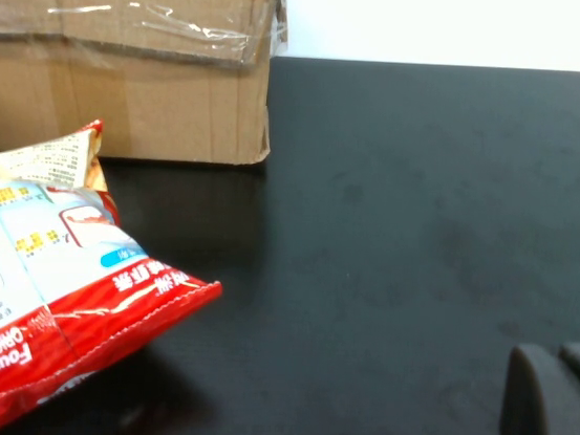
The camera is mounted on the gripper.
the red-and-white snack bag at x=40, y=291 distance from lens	27.8 centimetres
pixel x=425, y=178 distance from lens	45.8 centimetres
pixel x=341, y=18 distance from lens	65.2 centimetres
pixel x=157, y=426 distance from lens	28.1 centimetres
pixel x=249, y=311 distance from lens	34.0 centimetres
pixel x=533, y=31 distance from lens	64.3 centimetres
